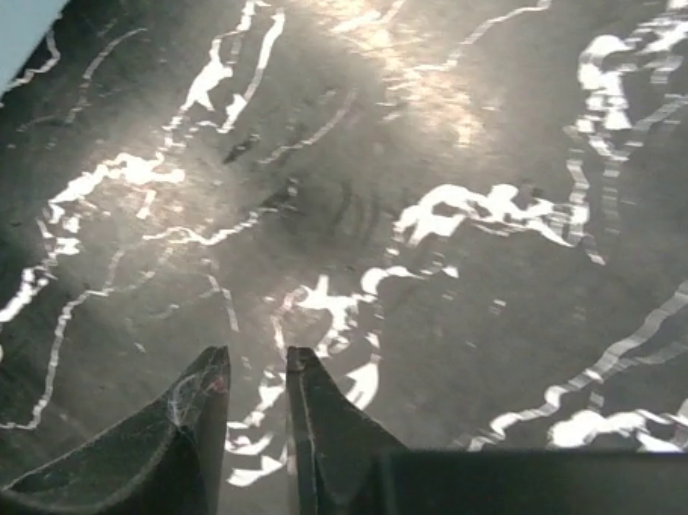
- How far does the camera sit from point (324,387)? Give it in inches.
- 4.5 in
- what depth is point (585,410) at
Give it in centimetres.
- 26.3 cm
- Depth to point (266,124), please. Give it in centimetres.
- 22.6 cm
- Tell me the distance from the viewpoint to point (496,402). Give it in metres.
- 0.260 m
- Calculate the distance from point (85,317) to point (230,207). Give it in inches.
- 2.8 in
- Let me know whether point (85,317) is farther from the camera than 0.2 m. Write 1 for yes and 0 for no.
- 1
